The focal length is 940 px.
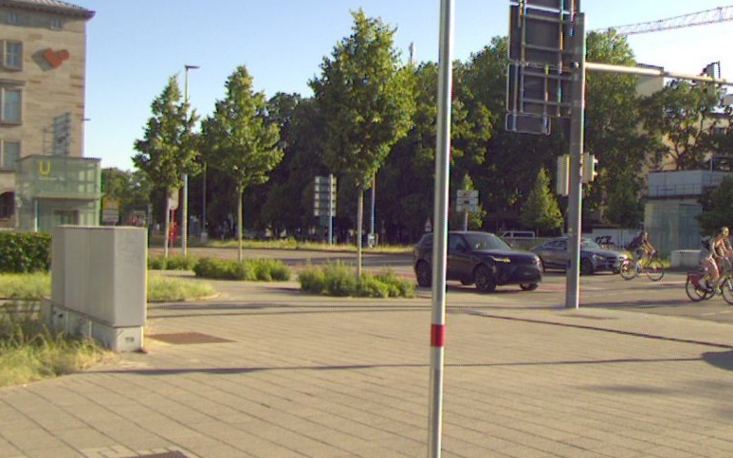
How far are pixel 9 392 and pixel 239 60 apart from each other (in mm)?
22533

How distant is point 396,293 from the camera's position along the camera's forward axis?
21269 millimetres

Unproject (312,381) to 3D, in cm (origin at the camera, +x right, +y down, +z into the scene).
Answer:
(-48, 132, 846)

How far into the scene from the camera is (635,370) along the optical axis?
10.3 meters

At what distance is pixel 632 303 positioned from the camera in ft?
67.6

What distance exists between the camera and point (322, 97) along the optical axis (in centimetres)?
2256

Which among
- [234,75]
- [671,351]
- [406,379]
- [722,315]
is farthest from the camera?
[234,75]

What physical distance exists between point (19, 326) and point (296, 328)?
12.5 feet

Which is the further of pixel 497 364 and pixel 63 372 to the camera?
pixel 497 364

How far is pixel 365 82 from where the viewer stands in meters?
21.5

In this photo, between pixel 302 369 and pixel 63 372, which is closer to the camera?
pixel 63 372

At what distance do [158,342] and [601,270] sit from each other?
26.1 m

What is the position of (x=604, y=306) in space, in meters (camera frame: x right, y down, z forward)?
(5.05, 1.57, 19.86)

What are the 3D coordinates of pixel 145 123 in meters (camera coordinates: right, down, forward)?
(-8.06, -3.69, 34.41)

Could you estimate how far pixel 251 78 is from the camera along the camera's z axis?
28.9 metres

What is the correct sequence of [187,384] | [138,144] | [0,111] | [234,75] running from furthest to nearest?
[0,111]
[138,144]
[234,75]
[187,384]

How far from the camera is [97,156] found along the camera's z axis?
39.7 m

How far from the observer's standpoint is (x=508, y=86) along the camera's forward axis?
785 inches

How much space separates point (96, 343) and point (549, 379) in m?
4.99

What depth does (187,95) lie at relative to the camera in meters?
34.7

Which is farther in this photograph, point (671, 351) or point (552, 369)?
point (671, 351)

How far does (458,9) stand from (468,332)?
9583mm

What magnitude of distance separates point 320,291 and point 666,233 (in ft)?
189
